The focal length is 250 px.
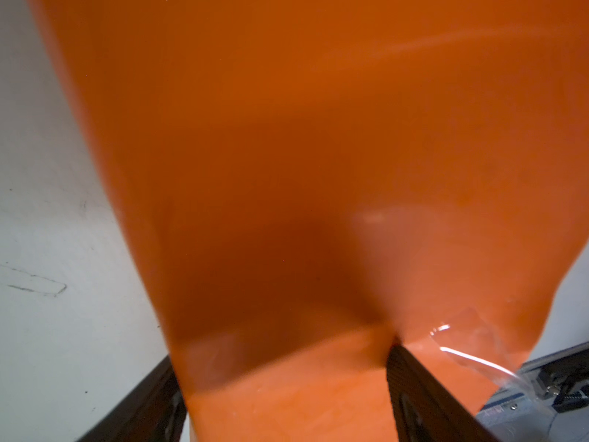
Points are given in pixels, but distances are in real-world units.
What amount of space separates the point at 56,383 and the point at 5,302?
0.07 meters

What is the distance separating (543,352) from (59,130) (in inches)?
18.65

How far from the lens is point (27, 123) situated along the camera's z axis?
0.10 meters

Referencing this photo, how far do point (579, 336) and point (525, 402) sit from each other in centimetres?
12.0

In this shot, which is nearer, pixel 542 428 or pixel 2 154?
pixel 2 154

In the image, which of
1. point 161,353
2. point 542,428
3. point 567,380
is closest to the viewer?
point 161,353

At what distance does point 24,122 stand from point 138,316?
11.0cm

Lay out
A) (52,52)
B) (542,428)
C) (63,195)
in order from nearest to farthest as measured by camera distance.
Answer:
(52,52) → (63,195) → (542,428)

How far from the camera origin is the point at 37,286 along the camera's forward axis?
0.435ft

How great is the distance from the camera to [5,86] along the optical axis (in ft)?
0.31

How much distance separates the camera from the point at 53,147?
106 mm

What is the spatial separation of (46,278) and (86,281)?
0.02 m

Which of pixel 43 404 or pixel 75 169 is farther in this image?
pixel 43 404

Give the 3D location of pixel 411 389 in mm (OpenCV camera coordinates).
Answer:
(36, 49, 77)

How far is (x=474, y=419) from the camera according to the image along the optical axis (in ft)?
0.20

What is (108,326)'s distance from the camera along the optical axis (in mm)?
154

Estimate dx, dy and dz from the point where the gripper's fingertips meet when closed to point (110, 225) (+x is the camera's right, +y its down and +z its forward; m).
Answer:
(-0.093, -0.048, 0.032)

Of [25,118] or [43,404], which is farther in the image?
[43,404]

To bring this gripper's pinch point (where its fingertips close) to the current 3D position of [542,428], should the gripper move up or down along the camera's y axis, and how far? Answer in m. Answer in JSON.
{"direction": "down", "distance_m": 0.274}

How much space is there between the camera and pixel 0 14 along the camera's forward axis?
85 mm

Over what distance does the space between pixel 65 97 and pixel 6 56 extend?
0.02 metres

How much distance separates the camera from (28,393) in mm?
165

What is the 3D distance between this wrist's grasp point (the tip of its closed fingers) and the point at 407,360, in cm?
4.2

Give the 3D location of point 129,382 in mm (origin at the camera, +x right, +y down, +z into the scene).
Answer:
(-122, 111, 180)

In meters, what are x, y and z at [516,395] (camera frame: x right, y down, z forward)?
(0.293, 0.214, 0.328)

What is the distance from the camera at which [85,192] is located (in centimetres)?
11.6

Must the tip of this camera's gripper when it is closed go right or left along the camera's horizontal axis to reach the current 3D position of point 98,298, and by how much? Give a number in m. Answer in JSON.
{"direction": "left", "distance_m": 0.114}
